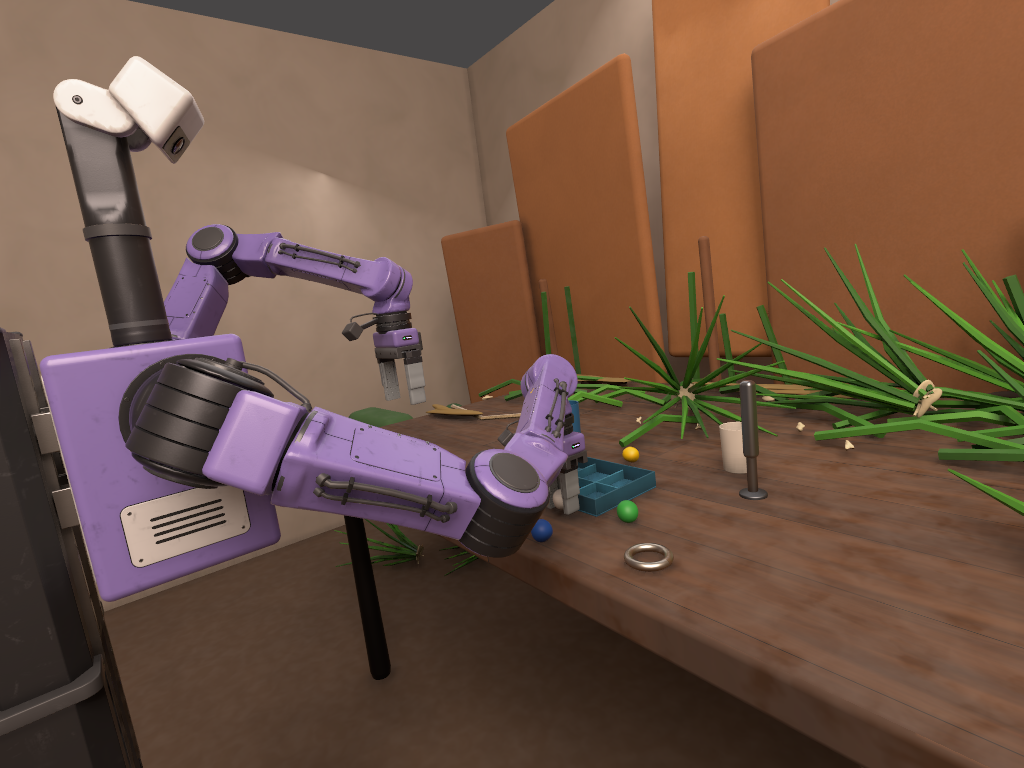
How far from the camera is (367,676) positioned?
1.749 metres

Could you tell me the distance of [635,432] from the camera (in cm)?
121.7

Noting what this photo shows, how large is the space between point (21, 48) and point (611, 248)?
100.27 inches

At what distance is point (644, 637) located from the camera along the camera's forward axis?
0.616 metres

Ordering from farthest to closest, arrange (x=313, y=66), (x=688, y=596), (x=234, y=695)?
(x=313, y=66), (x=234, y=695), (x=688, y=596)

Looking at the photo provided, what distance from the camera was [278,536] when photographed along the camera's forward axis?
60.1 centimetres

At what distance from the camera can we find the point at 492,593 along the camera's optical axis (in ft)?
7.074

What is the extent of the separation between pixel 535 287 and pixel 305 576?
1.776m

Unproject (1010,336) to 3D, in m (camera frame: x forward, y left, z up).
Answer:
(1.268, -1.204, 0.115)

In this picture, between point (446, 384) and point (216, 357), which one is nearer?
point (216, 357)

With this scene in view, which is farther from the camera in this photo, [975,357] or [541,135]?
[541,135]

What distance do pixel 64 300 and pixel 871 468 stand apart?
2.944 meters

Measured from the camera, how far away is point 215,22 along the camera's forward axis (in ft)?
8.417

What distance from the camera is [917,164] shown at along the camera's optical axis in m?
1.354

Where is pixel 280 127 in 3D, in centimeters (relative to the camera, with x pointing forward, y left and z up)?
(276.8, 122.0, 135.2)

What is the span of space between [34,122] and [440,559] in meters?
2.554

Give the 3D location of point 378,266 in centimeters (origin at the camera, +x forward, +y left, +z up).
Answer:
(93.1, 23.7, 20.8)

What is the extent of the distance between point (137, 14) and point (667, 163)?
2.465 meters

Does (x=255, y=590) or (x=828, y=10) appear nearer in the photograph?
(x=828, y=10)

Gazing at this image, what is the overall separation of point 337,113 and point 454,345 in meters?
1.498

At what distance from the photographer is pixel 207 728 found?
5.267 feet

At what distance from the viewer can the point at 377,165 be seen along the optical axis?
3.104m

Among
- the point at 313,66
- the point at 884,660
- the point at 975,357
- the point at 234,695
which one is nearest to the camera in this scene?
the point at 884,660
